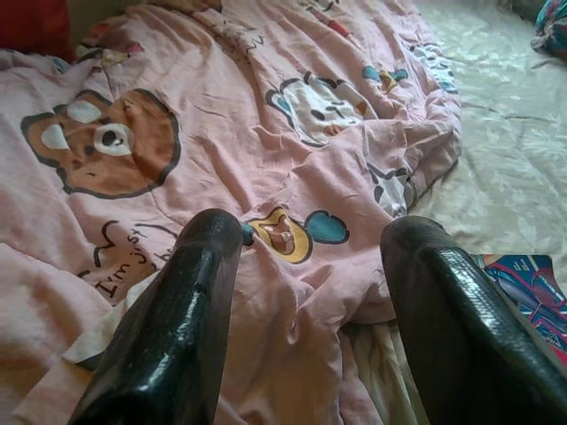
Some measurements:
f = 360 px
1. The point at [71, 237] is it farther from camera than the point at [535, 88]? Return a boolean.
False
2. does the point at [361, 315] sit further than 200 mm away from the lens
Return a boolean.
True
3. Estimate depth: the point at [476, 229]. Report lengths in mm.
Approx. 486 mm
